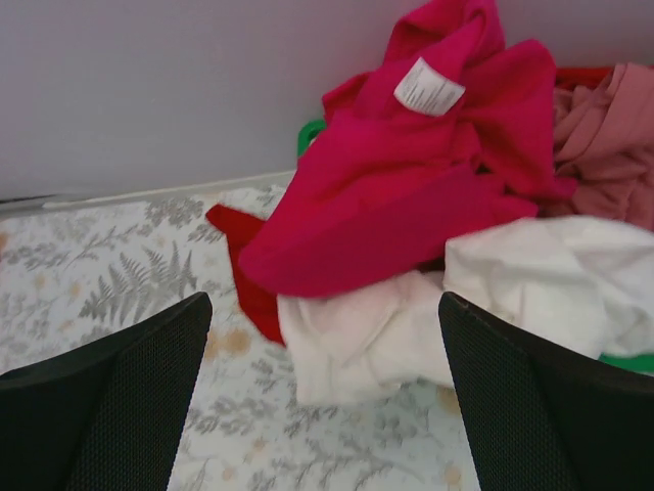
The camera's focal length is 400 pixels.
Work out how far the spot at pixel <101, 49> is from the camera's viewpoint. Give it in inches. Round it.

~12 inches.

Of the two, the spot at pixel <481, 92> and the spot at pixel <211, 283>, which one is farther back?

The spot at pixel <211, 283>.

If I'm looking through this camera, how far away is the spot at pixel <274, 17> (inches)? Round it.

~12 inches.

